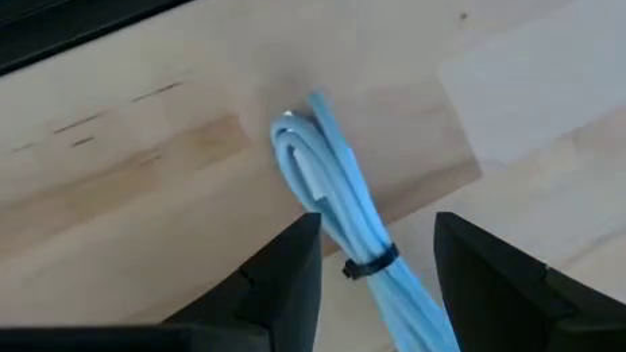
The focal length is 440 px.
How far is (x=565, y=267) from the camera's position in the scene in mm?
158

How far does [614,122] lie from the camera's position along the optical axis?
0.519ft

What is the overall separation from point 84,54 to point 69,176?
0.038 m

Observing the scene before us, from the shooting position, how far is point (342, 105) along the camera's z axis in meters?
0.148

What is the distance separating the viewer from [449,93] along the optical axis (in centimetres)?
15.2

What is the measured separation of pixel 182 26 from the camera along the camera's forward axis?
14.3 centimetres

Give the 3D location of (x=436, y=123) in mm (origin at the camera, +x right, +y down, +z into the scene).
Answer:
(44, -19, 152)

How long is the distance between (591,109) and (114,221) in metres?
0.173

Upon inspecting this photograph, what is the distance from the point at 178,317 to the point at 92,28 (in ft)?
0.374

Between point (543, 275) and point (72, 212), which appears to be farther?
point (72, 212)

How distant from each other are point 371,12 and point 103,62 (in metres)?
0.089

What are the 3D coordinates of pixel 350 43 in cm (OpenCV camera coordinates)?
(1.3, -4.5, 14.8)

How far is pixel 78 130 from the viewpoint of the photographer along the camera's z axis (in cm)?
14.1

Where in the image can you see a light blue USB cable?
(342, 202)

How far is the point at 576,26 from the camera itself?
0.156 meters

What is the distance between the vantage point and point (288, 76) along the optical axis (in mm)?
147

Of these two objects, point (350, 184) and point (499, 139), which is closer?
point (350, 184)

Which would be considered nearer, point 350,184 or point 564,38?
point 350,184
